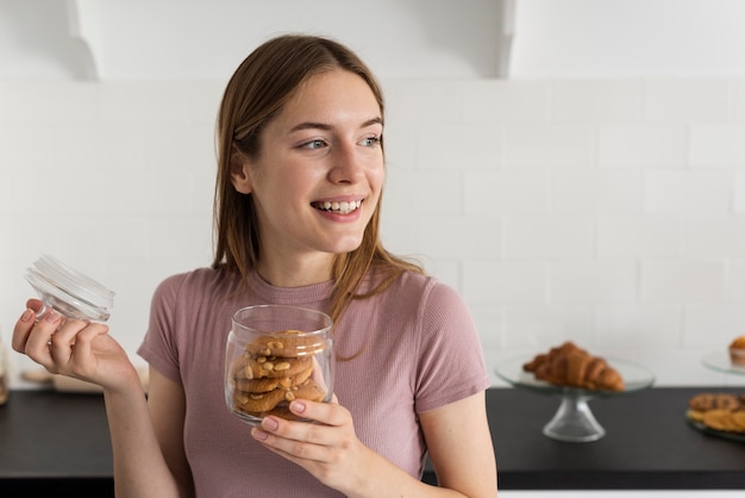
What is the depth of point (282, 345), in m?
0.90
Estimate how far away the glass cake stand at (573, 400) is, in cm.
187.0
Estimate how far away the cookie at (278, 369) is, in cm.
89.8
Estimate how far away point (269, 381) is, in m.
0.90
